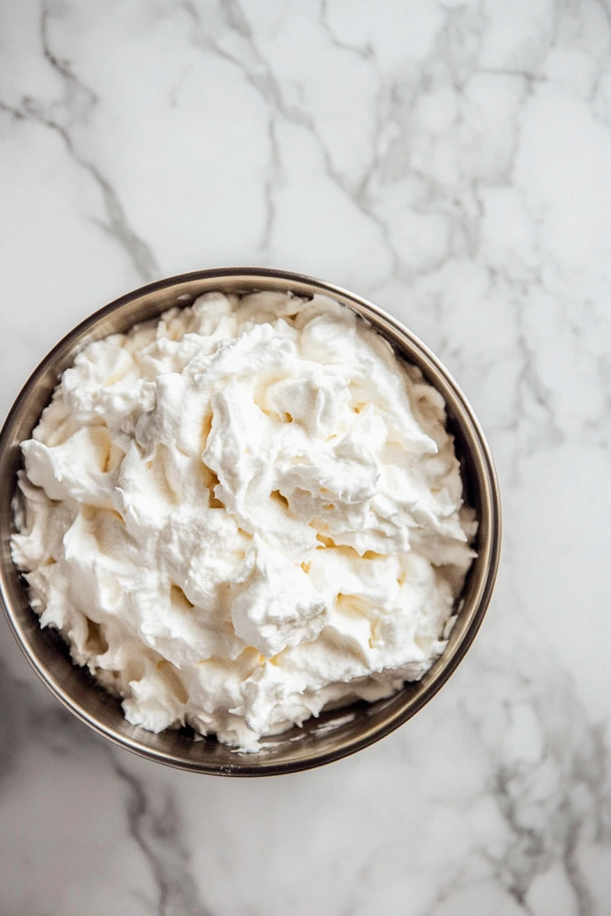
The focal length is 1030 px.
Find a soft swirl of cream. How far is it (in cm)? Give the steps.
Position in the image: (243, 516)
Endpoints: (23, 490), (470, 538)
Size in pixels = √((470 - 23)² + (538 - 490)²) = 450 px
True size ≈ 17.5 cm
Distance from the camera = focal length · true size / size in pixels = 1030 · 17.5 / 450 = 40.1 cm
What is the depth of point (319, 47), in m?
0.470
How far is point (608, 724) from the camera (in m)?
0.484
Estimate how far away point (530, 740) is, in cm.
48.1
